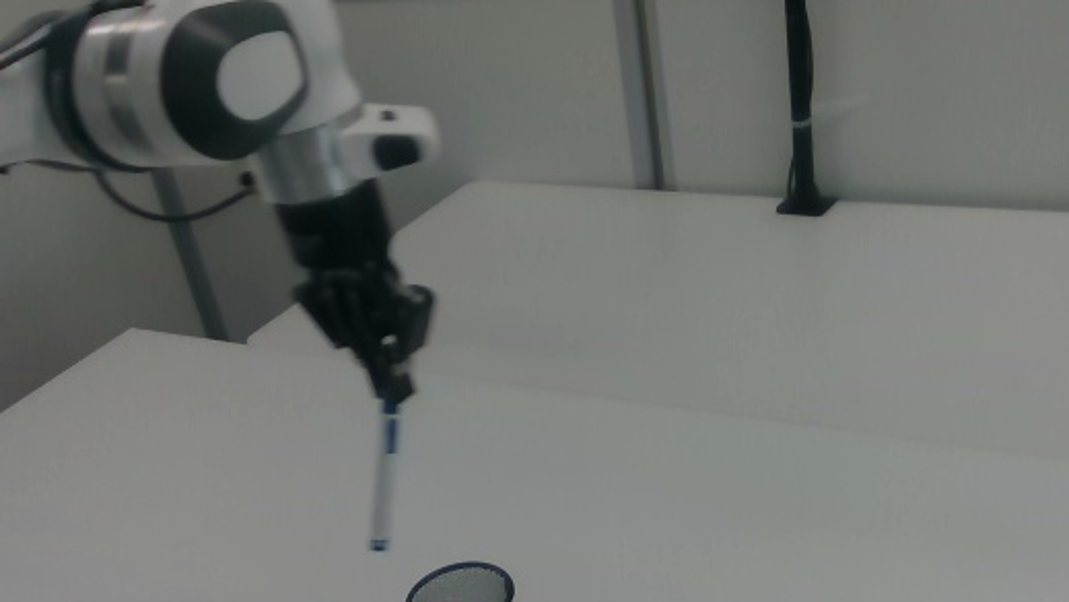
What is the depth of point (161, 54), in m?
0.727
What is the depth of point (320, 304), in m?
0.976
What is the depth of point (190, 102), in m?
0.736
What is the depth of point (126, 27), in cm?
74.7
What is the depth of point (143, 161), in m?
0.786
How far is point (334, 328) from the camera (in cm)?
97.7
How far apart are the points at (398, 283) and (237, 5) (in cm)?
22.4
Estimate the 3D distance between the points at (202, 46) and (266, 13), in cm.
6.1
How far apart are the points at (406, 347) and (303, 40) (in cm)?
23.0
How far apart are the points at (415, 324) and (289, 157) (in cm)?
15.0
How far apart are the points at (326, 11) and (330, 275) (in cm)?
19.3
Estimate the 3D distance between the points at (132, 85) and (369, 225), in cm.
19.8
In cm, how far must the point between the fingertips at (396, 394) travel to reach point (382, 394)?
1.1
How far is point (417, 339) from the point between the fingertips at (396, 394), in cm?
6.4
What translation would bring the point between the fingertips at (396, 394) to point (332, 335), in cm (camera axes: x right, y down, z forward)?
-4.7, -4.6, -1.9
